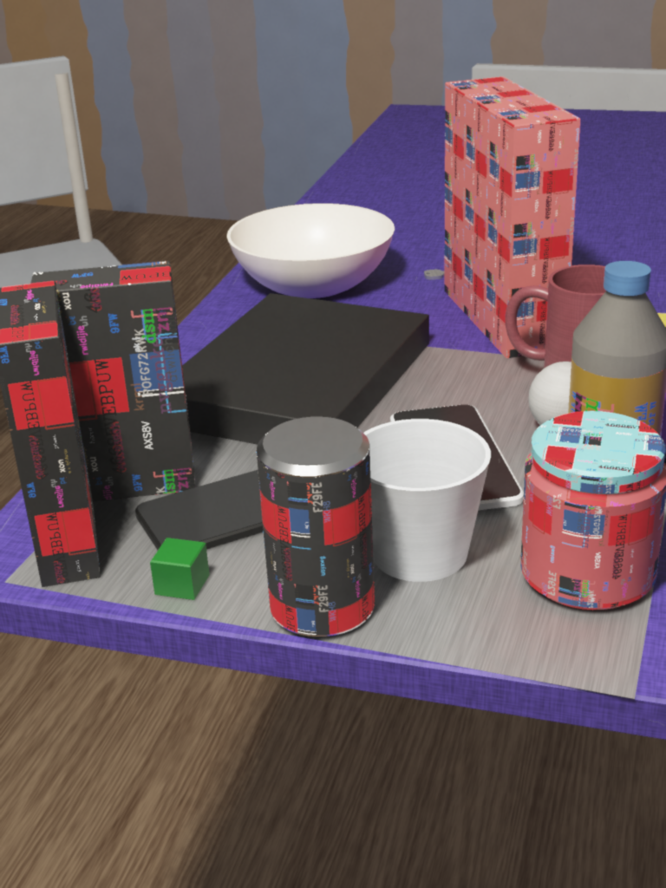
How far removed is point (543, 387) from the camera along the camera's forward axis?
35.18 inches

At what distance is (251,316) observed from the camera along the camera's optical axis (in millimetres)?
1072

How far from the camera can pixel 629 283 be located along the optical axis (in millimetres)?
773

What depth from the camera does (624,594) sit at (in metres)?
0.717

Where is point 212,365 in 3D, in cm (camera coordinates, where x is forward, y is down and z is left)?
(98.6, -6.6, 10.2)

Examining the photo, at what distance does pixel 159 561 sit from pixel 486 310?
45.6 centimetres

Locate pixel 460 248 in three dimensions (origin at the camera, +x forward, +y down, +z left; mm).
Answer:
(1115, -186, -121)

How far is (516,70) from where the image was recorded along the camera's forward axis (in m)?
2.151

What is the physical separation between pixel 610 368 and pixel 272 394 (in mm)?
277

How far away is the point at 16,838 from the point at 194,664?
1.427ft

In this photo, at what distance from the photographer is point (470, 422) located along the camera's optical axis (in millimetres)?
926

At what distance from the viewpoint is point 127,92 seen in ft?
13.070

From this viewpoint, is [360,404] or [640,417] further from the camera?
[360,404]

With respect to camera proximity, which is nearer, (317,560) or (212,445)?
(317,560)

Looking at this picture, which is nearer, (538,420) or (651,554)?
(651,554)

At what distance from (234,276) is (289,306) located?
0.176 meters

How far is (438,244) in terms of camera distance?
1301 millimetres
